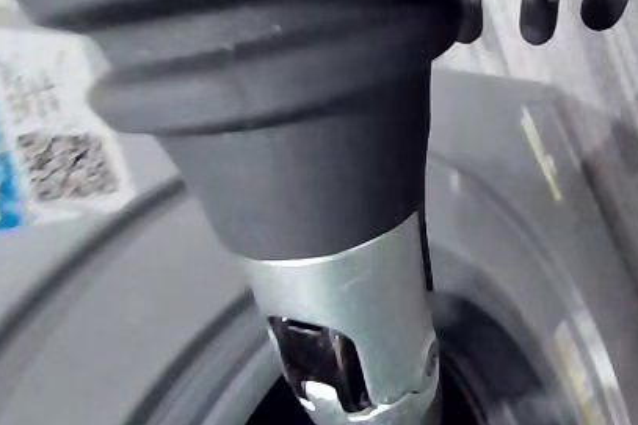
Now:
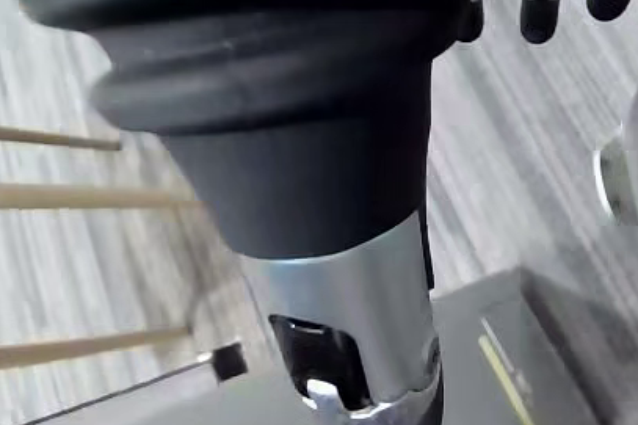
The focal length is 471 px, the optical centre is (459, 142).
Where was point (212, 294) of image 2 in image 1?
hidden
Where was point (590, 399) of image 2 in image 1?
[596, 202]
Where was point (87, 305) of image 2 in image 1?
hidden
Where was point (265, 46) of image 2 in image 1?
on the gripper
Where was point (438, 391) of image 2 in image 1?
on the gripper
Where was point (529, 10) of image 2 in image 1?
on the gripper
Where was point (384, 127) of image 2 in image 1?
on the gripper
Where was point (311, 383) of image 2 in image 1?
on the gripper
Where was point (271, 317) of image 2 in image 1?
on the gripper
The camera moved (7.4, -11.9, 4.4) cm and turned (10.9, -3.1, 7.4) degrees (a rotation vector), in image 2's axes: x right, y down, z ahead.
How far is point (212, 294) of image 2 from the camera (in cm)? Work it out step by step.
Match in image 1: hidden, so can't triangulate
Estimated depth ~ 82.0 cm
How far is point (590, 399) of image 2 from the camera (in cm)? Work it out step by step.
Match in image 1: (596, 202)
Lens distortion: small
Corrected for the turn = (596, 202) rotated by (-10.9, 3.1, -7.4) degrees = (643, 277)
Parallax in y = 277 - 399 = -122 px
Pixels from centre = 277 - 142 = 135 px
Depth = (focal length * move down - pixels from centre * move ahead) / parallax = (471 * (-11.9) - 135 * 4.4) / (-122) = (-5604.9 - 594) / (-122) = -6198.9 / (-122) = 50.8 cm
